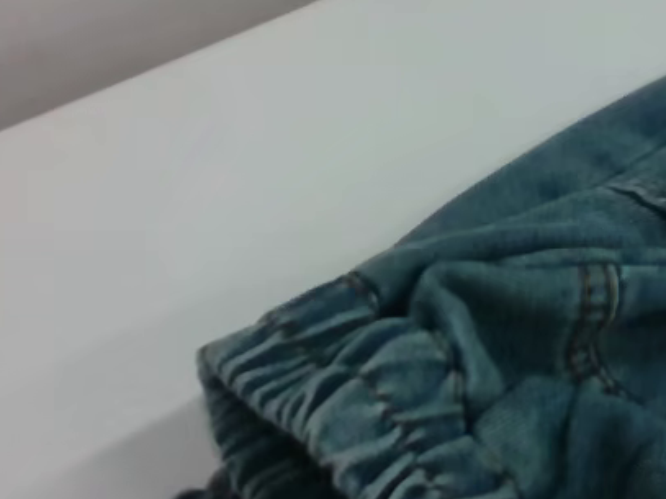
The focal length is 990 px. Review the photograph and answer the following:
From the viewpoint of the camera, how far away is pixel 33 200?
0.311 m

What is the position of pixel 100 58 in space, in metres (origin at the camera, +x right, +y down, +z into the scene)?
(-0.081, -0.067, 0.357)

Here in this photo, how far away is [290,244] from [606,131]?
0.098 metres

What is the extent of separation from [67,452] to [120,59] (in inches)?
6.27

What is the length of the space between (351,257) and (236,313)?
0.037 metres

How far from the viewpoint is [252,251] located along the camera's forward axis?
0.966ft

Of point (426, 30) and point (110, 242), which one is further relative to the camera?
point (426, 30)

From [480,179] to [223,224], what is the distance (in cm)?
8.0

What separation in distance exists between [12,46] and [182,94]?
5.6cm

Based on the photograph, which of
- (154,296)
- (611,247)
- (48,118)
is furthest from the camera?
(48,118)

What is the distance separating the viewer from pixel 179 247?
29.6 centimetres

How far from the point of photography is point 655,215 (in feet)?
0.838

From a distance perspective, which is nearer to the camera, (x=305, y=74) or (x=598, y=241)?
(x=598, y=241)

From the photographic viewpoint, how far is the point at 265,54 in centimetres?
34.9

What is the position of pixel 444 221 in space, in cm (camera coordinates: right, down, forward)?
(3.1, -0.8, 27.5)

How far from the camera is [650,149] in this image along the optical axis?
286 millimetres

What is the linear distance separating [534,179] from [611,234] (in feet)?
0.128

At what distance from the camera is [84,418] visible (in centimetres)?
26.1

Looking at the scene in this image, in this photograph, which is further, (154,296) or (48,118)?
(48,118)

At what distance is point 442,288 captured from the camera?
0.233 m

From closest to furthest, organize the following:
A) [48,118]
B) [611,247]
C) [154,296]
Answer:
[611,247]
[154,296]
[48,118]

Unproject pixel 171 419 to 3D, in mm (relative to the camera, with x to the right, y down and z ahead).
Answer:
(-42, 44, 259)

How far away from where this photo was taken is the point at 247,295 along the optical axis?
28.4 cm
